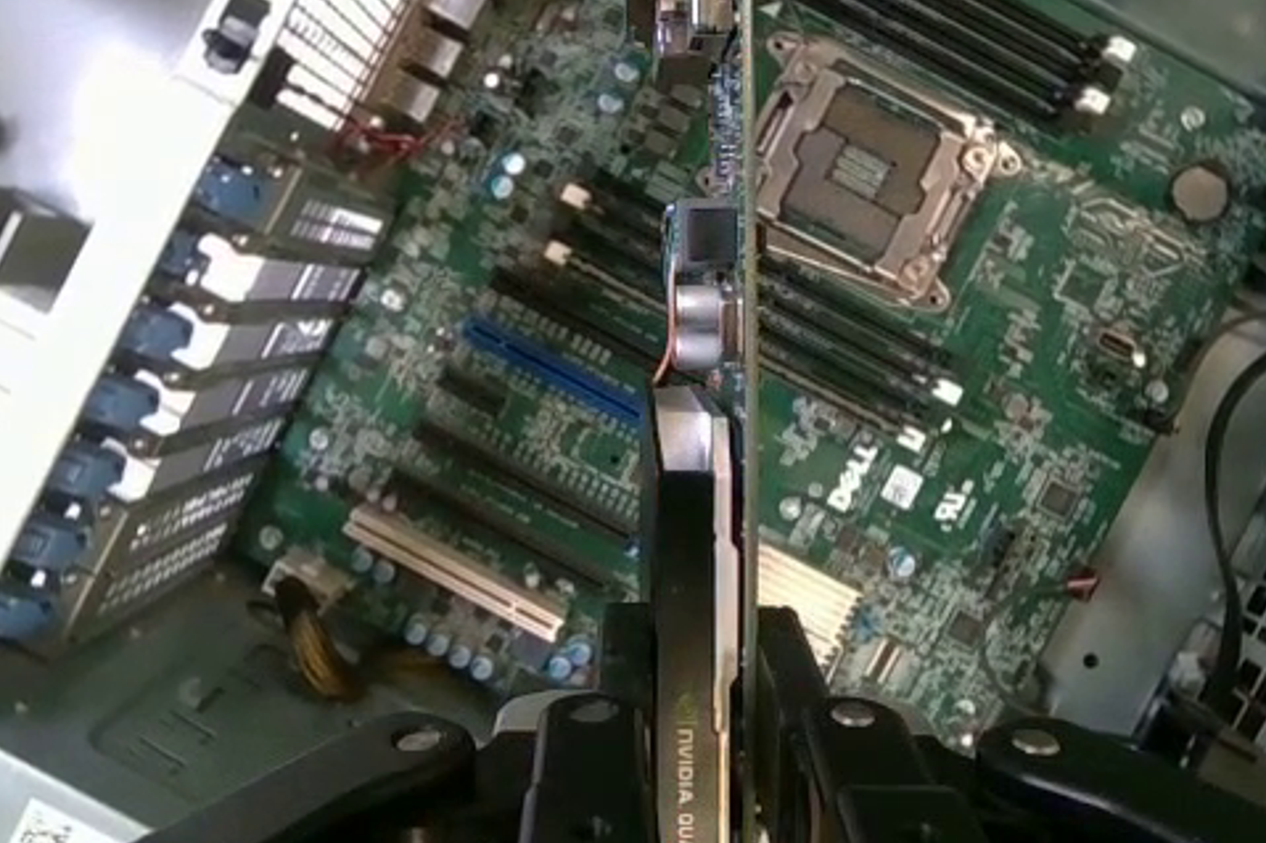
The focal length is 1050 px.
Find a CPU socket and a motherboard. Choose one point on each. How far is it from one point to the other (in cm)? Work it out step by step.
CPU socket: pixel (873, 167), depth ≈ 37.8 cm
Motherboard: pixel (1021, 202), depth ≈ 37.8 cm
Difference in the image plane ≈ 5.5 cm
Depth difference = 37.8 - 37.8 = 0.0 cm
Straight-line distance = √(difference in the image plane² + depth difference²) = √(5.5² + 0.0²) = 5.5 cm
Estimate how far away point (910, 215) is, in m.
0.374
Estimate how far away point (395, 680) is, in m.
0.367
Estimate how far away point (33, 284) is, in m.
0.386
